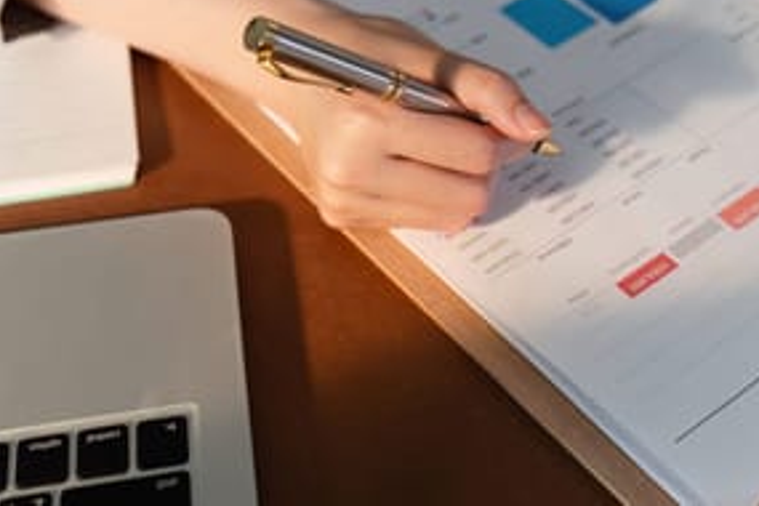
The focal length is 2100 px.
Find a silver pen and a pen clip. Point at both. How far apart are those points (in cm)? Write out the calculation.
Silver pen: at (350, 73), depth ≈ 82.2 cm
Pen clip: at (294, 75), depth ≈ 82.9 cm
Offset across the image ≈ 2.2 cm
Depth offset = 82.9 − 82.2 = 0.7 cm
Straight-line distance = √(offset across the image² + depth offset²) = √(2.2² + 0.7²) = 2.3 cm
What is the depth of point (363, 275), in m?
0.855
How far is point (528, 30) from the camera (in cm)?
94.8
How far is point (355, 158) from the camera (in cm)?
84.5
